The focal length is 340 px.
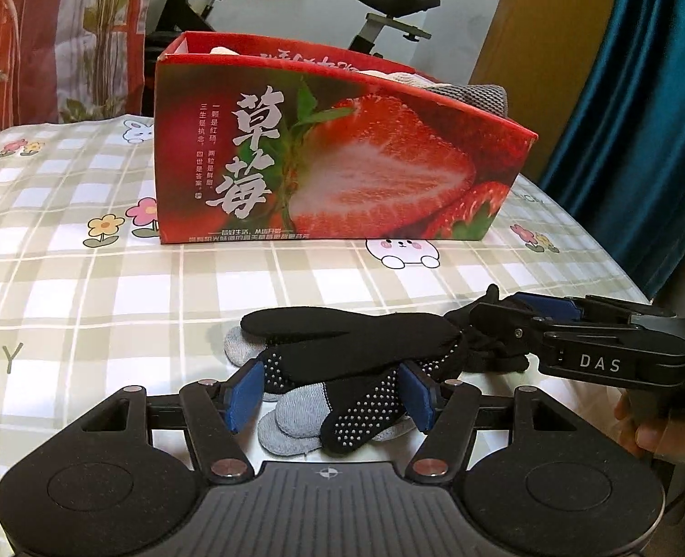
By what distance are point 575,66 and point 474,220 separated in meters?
0.737

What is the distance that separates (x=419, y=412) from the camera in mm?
112

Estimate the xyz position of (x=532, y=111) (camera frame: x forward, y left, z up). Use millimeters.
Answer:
(695, -486, 424)

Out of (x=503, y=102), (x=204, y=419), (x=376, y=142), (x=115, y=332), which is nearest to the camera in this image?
(x=204, y=419)

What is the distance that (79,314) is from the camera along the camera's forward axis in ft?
0.505

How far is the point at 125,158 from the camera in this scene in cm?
28.4

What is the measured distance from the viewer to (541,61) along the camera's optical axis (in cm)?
59.7

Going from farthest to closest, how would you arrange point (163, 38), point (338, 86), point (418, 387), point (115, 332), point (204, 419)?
point (163, 38), point (338, 86), point (115, 332), point (418, 387), point (204, 419)

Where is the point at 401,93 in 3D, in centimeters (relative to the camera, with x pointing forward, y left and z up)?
(19.2, -3.8, 11.7)

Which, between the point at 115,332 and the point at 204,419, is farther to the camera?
the point at 115,332

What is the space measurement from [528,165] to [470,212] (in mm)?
688

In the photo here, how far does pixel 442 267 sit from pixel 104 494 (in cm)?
27.7

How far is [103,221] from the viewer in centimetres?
21.2

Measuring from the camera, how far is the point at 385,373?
0.514 ft

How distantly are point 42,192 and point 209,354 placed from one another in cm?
24.2

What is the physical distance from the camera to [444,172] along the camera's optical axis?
0.826 ft

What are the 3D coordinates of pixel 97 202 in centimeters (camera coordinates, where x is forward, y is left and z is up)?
(22.5, 20.3, 6.5)

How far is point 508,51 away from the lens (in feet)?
1.946

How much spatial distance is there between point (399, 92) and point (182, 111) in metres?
0.131

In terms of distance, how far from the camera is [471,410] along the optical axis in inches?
3.28

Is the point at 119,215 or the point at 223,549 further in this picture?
the point at 119,215

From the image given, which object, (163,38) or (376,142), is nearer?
(376,142)

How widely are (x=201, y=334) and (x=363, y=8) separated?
51.24 inches
